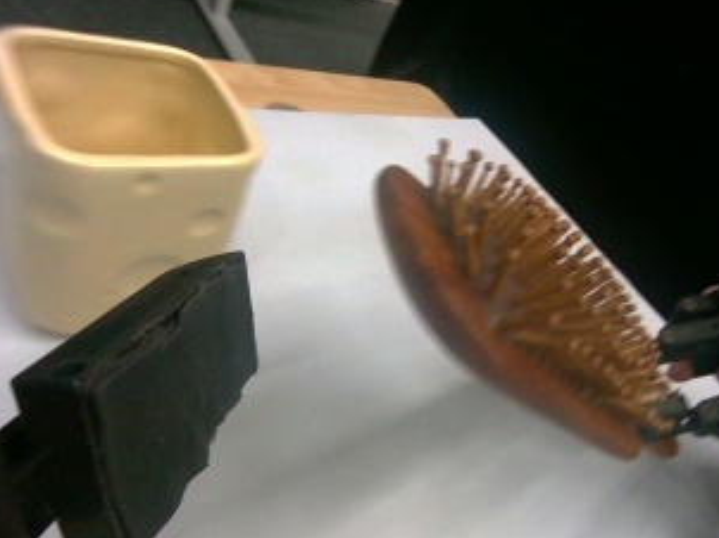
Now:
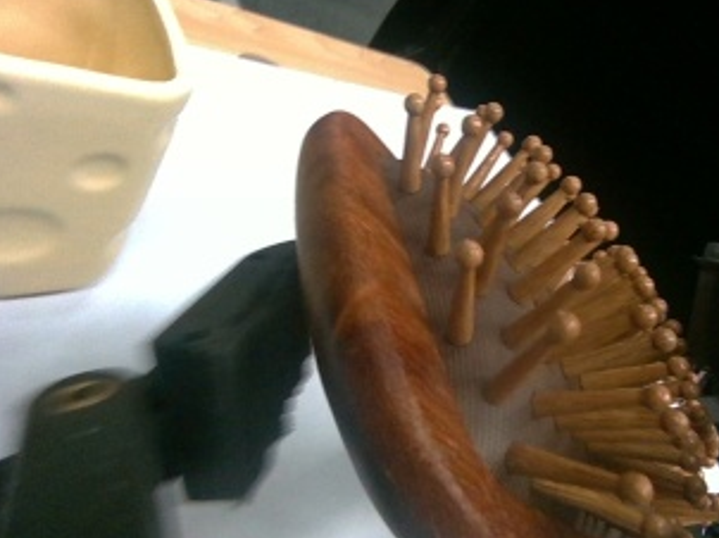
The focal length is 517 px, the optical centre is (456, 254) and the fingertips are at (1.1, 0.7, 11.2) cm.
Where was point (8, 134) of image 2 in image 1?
[153, 207]
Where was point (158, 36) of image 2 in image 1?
[228, 118]
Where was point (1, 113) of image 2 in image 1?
[149, 194]
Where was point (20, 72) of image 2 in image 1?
[162, 166]
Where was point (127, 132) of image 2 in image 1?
[222, 191]
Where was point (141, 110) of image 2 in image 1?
[231, 175]
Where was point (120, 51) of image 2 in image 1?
[197, 131]
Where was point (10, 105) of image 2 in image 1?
[155, 188]
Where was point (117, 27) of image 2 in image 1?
[193, 114]
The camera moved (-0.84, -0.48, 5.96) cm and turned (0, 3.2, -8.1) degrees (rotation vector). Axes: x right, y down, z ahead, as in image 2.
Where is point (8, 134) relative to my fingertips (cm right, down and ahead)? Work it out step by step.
Match in image 1: (153, 207)
Lens distortion: small
With the camera's turn undone = (153, 207) rotated by (0, -3.2, 8.1) degrees = (123, 160)
Shift in x = 123 - 8 = 115 px
Pixels from centre = 123 - 456 = -333 px
Depth = (focal length · move right - pixels from centre · move ahead) / shift = (517 · (-0.84) - (-333) · 5.96) / 115 = (-434.28 - (-1984.68)) / 115 = 1550.4 / 115 = 13.5 cm
Right of the camera ≈ -11.9 cm
Down from the camera ≈ -3.2 cm
Offset = (right, down, depth) - fingertips = (-11.9, -3.2, 13.5) - (1.1, 0.7, 11.2) = (-13.0, -3.9, 2.3) cm
Between the fingers? no
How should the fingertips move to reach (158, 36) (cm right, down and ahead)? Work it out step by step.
Match in image 1: (228, 118)
Lens distortion: small
With the camera's turn undone = (228, 118) rotated by (0, -3.2, 8.1) degrees = (215, 81)
Shift in x = 215 - 158 = 57 px
Pixels from centre = 215 - 456 = -241 px
Depth = (focal length · move right - pixels from centre · move ahead) / shift = (517 · (-0.84) - (-241) · 5.96) / 57 = (-434.28 - (-1436.36)) / 57 = 1002.08 / 57 = 17.6 cm
Right of the camera = (x - centre x) · depth / focal length = (158 - 456) · 17.6 / 517 = -10.1 cm
Down from the camera = (y - centre y) · depth / focal length = (36 - 254) · 17.6 / 517 = -7.4 cm
Offset = (right, down, depth) - fingertips = (-10.1, -7.4, 17.6) - (1.1, 0.7, 11.2) = (-11.2, -8.1, 6.4) cm
Between the fingers? no
